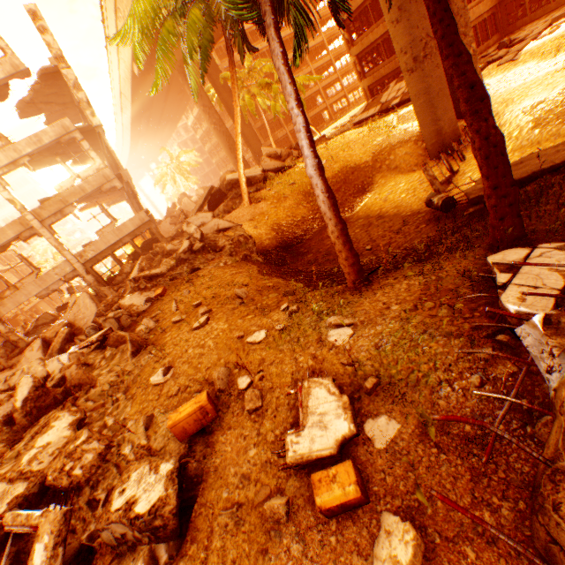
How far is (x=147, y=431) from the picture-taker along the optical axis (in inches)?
211

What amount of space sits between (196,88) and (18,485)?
14232 millimetres

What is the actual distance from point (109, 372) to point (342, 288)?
6651mm

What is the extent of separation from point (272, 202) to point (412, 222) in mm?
9328

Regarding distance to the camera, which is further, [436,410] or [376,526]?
[436,410]

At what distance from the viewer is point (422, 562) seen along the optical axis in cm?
248

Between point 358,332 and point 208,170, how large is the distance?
8181 cm

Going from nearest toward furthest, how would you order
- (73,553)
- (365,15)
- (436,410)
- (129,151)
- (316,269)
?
1. (436,410)
2. (73,553)
3. (316,269)
4. (365,15)
5. (129,151)

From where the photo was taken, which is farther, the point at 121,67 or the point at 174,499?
the point at 121,67

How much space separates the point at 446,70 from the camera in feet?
17.0

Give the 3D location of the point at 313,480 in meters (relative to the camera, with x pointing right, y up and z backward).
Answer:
(0.35, -2.21, -3.16)

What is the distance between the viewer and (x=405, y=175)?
15.9 meters

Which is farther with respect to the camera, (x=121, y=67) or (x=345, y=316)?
(x=121, y=67)

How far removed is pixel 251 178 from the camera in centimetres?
1920

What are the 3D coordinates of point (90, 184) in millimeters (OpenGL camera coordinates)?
(-11353, 5820, -16703)

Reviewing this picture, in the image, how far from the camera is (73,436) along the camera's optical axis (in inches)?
233

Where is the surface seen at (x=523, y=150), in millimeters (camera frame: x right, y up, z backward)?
(9281, 5092, -10898)

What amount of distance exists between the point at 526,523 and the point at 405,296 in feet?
11.0

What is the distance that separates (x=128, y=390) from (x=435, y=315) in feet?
23.2

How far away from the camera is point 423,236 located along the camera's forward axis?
29.7ft

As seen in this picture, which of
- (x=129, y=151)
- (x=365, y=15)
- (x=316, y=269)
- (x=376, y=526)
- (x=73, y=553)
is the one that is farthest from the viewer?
(x=129, y=151)

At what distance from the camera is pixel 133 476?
4.31m

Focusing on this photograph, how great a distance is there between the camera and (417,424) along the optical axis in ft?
11.0
